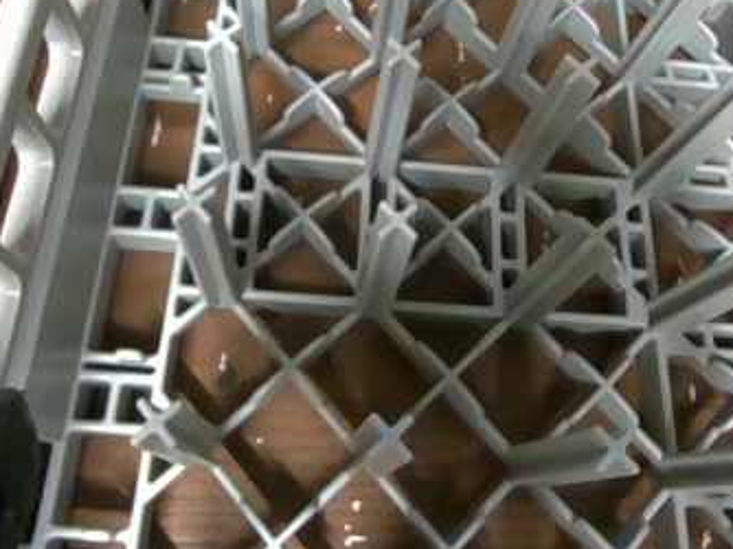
forward reach from the gripper tips to the grey rack at (402, 126) (millimeters) = 148
lateral move to align with the grey rack at (402, 126) (millimeters) = right: 9
